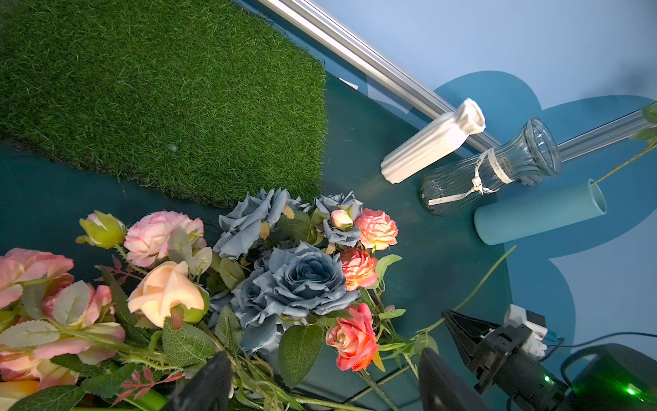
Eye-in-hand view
Would panning the wrist camera slightly right bring the white ribbon at <477, 186> nearer the image centre? Return JSON. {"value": "yes"}
To decrease the gap between the green stem at <121, 251> and the white ribbon at <477, 186> by moving only the green stem at <121, 251>, do I sweep it right or left in the image? Return JSON. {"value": "right"}
